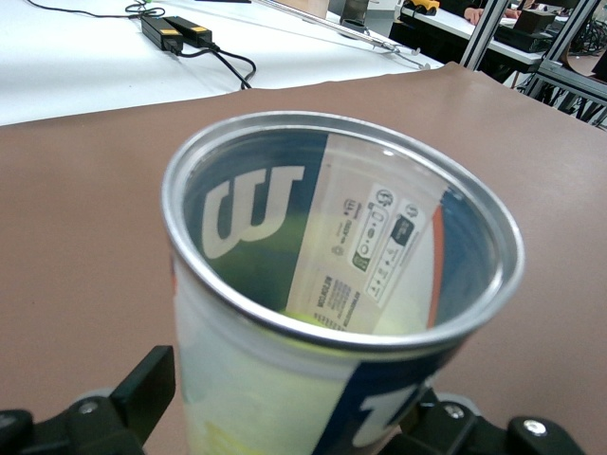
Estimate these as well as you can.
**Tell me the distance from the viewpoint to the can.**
162 millimetres

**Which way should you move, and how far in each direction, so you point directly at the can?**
Right 26 millimetres; up 52 millimetres

